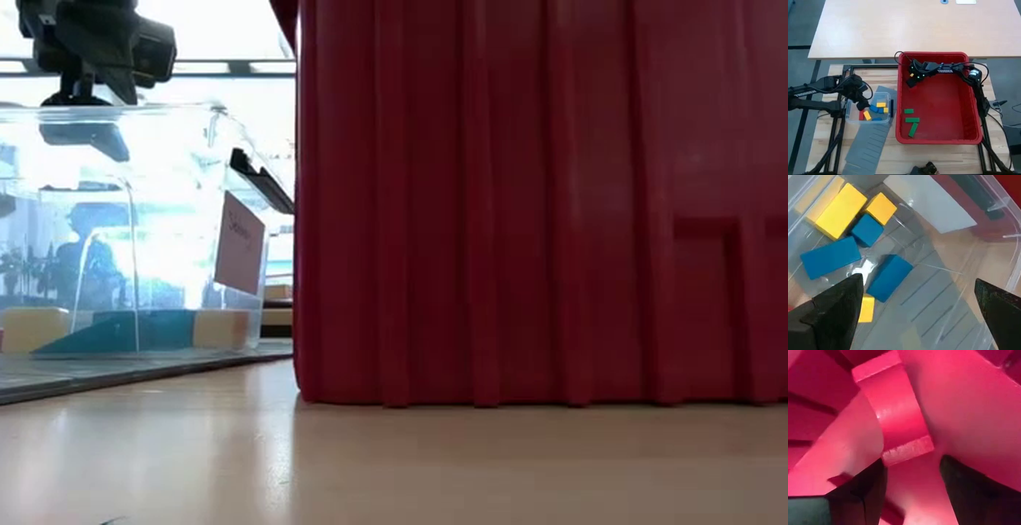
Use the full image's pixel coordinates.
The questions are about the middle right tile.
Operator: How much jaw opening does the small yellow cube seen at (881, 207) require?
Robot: Close to 3.3 cm.
